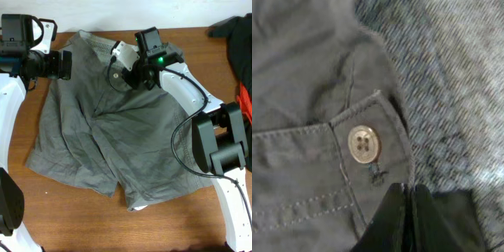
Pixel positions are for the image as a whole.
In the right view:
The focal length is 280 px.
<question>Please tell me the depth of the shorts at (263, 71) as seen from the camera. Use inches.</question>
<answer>The estimated depth of the shorts at (263, 71) from the camera is 5.5 inches.</answer>
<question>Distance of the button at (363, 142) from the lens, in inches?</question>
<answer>The button at (363, 142) lies at roughly 5.3 inches from the camera.</answer>
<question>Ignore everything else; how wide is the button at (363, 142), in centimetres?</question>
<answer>In reality, the button at (363, 142) is 1.5 centimetres wide.</answer>
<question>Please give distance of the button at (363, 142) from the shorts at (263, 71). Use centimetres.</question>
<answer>The distance of the button at (363, 142) from the shorts at (263, 71) is about 6.2 centimetres.</answer>
